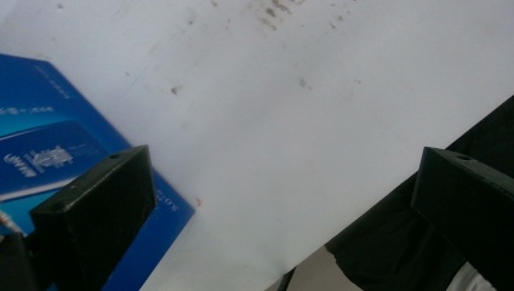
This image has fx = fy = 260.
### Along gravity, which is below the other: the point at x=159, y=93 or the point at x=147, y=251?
The point at x=159, y=93

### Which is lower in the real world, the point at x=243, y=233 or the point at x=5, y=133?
The point at x=243, y=233

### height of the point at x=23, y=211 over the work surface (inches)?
Approx. 6.2in

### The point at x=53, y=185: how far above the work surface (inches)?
Approx. 5.0in

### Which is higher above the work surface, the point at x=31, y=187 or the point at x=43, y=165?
The point at x=31, y=187

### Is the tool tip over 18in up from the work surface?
No

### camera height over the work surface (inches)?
Approx. 11.8in

